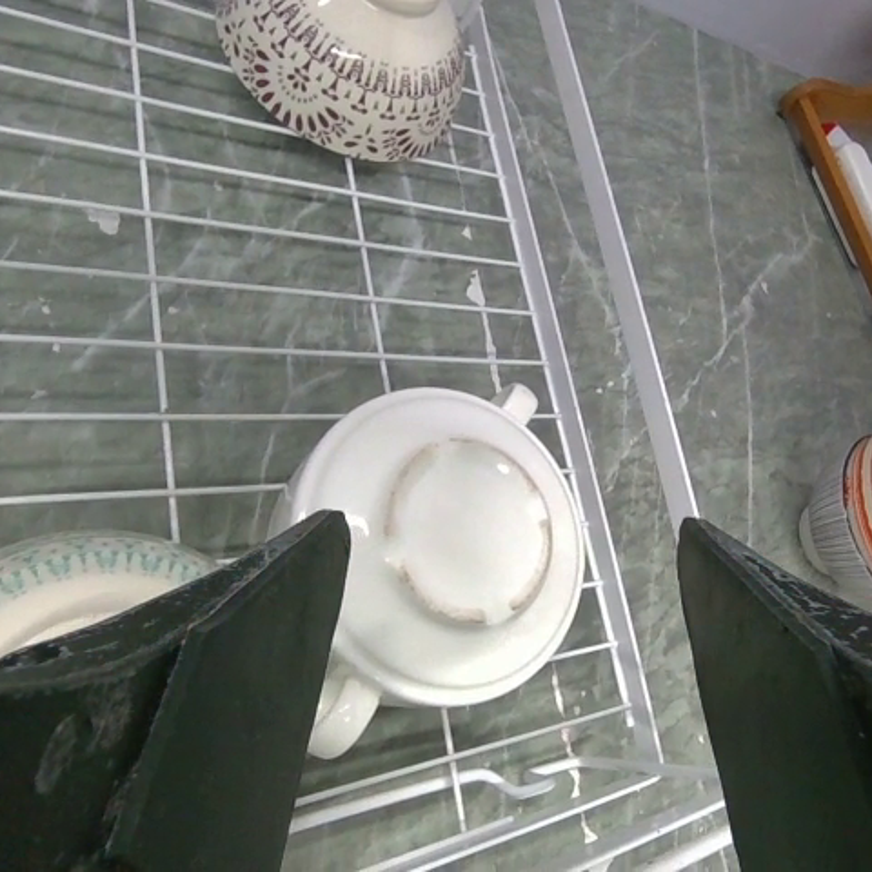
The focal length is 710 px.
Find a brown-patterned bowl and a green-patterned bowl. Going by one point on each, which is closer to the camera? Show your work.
Brown-patterned bowl: pixel (347, 64), depth: about 28.6 cm
Green-patterned bowl: pixel (48, 591), depth: about 17.0 cm
Compare the depths: 17.0 < 28.6
Answer: green-patterned bowl
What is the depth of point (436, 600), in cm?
21.6
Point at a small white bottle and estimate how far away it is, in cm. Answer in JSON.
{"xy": [865, 191], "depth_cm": 60.9}
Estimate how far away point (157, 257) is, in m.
0.304
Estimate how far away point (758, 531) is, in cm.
45.2
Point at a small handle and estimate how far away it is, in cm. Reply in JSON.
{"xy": [516, 402], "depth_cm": 27.6}
